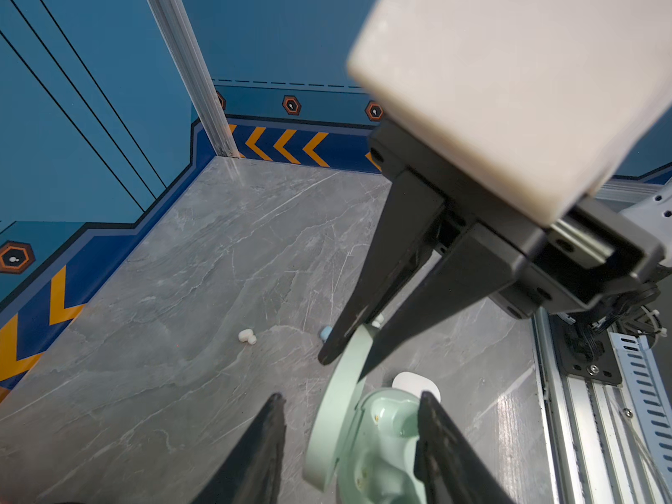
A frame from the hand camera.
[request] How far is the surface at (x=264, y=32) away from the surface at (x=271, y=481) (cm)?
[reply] 67.5cm
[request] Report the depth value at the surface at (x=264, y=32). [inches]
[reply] 21.9in
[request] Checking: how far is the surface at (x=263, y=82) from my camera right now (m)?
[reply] 0.632m
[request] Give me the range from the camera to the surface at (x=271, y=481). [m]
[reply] 0.084m
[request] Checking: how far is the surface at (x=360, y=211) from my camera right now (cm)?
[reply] 57.3cm
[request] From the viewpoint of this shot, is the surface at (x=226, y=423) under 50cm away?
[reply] yes
